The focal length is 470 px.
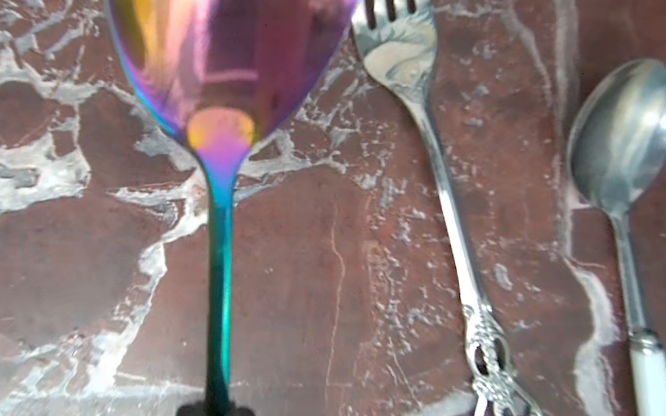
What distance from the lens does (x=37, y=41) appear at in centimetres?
12.9

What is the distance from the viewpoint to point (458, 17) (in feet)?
0.553

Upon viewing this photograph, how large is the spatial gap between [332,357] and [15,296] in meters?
0.112

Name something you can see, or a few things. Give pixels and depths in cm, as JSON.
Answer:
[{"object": "ornate fork", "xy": [442, 158], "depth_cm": 17.1}, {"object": "white-handled spoon", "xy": [630, 245], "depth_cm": 20.2}]

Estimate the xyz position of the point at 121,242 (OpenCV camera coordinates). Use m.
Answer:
(-0.071, 0.011, 0.148)

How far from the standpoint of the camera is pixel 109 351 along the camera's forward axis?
15.3 cm

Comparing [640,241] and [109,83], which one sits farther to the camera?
[640,241]

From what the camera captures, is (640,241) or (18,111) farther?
(640,241)

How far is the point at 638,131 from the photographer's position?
175 mm

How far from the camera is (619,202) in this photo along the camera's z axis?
0.627ft

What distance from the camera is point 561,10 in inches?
7.03

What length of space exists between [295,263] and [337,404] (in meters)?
0.052

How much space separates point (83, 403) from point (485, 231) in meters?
0.153

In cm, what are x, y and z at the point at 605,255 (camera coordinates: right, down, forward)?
(9.3, 1.4, 20.0)

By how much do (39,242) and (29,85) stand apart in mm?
49

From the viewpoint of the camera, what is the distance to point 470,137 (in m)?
0.177

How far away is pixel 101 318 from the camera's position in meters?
0.150

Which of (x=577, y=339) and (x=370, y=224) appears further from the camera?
(x=577, y=339)
